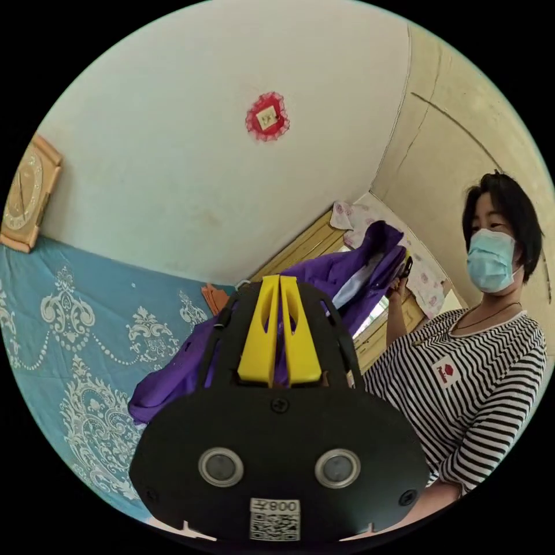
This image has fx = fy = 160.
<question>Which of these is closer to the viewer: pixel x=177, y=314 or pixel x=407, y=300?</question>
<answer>pixel x=177, y=314</answer>
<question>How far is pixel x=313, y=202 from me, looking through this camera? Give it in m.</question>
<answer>1.56 m</answer>
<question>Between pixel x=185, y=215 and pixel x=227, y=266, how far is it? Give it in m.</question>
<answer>0.76 m</answer>
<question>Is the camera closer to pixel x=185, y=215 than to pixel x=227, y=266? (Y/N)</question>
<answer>Y</answer>
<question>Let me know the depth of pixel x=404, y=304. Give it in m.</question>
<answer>1.64 m</answer>
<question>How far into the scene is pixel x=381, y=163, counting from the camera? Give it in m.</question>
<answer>1.69 m</answer>
